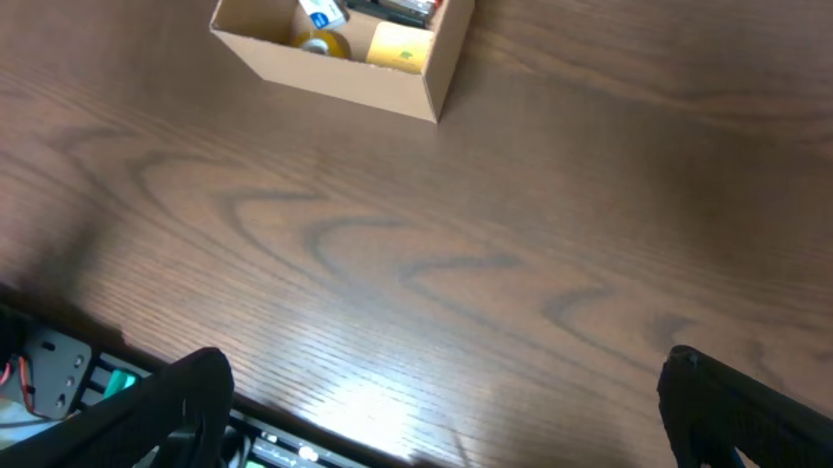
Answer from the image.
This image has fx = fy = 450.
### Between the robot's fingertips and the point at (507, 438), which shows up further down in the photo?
In the photo, the point at (507, 438) appears further down.

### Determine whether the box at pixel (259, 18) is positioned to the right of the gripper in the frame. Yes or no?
No

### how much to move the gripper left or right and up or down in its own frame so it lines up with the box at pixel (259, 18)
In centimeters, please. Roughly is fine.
The gripper should go 17 centimeters left and 7 centimeters up.

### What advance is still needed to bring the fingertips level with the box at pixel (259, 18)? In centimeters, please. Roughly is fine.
Around 39 centimeters forward.

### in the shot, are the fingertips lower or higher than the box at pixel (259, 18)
In the shot, the fingertips appear lower than the box at pixel (259, 18).

